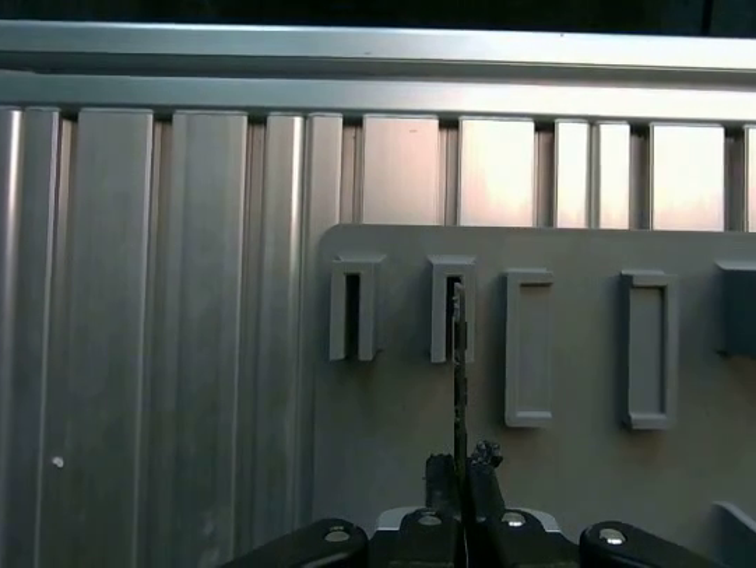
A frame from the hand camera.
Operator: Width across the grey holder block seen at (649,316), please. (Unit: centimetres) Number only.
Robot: 2.0
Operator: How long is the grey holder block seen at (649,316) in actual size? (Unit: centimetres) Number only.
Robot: 5.9
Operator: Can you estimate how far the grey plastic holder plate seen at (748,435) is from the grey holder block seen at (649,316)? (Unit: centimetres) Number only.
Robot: 6.5
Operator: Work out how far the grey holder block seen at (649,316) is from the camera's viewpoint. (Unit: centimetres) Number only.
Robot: 21.0
